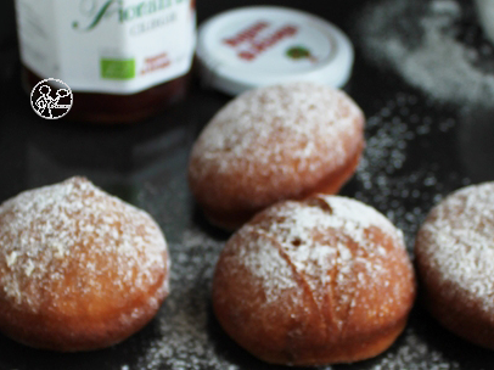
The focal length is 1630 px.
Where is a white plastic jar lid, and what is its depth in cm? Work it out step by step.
Location: (271, 49)
Endpoints: (197, 49), (352, 50)
Size in pixels = √((352 − 197)² + (50 − 49)²) = 155 px
True size ≈ 6.3 cm
Distance = focal length × true size ÷ size in pixels = 1630 × 6.3 ÷ 155 = 66.3 cm
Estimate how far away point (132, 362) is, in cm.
50.9
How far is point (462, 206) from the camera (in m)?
0.537
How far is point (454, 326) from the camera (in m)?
0.517
